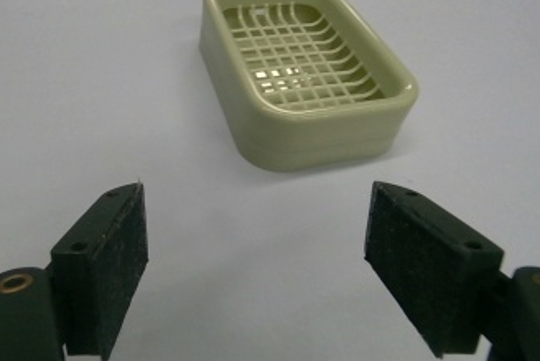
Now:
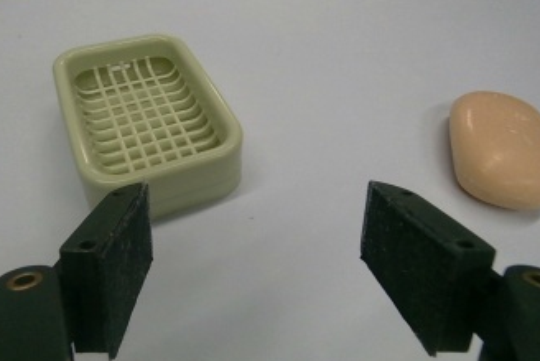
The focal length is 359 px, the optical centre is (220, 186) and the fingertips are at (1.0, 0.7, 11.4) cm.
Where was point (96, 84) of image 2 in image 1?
[239, 24]
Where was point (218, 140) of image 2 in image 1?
[381, 93]
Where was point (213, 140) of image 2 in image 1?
[374, 93]
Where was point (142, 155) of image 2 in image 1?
[299, 98]
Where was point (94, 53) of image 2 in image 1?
out of view
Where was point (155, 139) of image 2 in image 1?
[310, 84]
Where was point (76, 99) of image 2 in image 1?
[230, 33]
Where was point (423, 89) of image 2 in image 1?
out of view
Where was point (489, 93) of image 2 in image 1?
out of view
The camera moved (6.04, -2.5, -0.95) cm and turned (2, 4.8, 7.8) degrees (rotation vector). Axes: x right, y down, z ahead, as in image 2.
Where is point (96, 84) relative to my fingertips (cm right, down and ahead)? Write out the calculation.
In image 1: (239, 24)
Lens distortion: small
Corrected for the turn = (239, 24) rotated by (-2, -4.8, -7.8) degrees = (188, 40)
Shift in x = 188 − 96 = 92 px
Pixels from centre = 188 − 220 = -32 px
Depth = (focal length × move right − pixels from centre × move ahead) ÷ shift = (359 × 6.04 − (-32) × (-0.95)) ÷ 92 = (2168.36 − 30.4) ÷ 92 = 2137.96 ÷ 92 = 23.2 cm
Right of the camera = (x − centre x) × depth ÷ focal length = (96 − 220) × 23.2 ÷ 359 = -8.0 cm
Down from the camera = (y − centre y) × depth ÷ focal length = (84 − 186) × 23.2 ÷ 359 = -6.6 cm
Offset = (right, down, depth) − fingertips = (-8.0, -6.6, 23.2) − (1.0, 0.7, 11.4) = (-9.0, -7.3, 11.8) cm
Is that point where the fingertips would close? no
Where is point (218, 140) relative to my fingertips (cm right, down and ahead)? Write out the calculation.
In image 1: (381, 93)
Lens distortion: small
Corrected for the turn = (381, 93) rotated by (-2, -4.8, -7.8) degrees = (332, 91)
Shift in x = 332 − 218 = 114 px
Pixels from centre = 332 − 220 = 112 px
Depth = (focal length × move right − pixels from centre × move ahead) ÷ shift = (359 × 6.04 − 112 × (-0.95)) ÷ 114 = (2168.36 − (-106.4)) ÷ 114 = 2274.76 ÷ 114 = 20.0 cm
Right of the camera = (x − centre x) × depth ÷ focal length = (218 − 220) × 20.0 ÷ 359 = -0.1 cm
Down from the camera = (y − centre y) × depth ÷ focal length = (140 − 186) × 20.0 ÷ 359 = -2.6 cm
Offset = (right, down, depth) − fingertips = (-0.1, -2.6, 20.0) − (1.0, 0.7, 11.4) = (-1.1, -3.3, 8.6) cm
Is that point where the fingertips would close? no
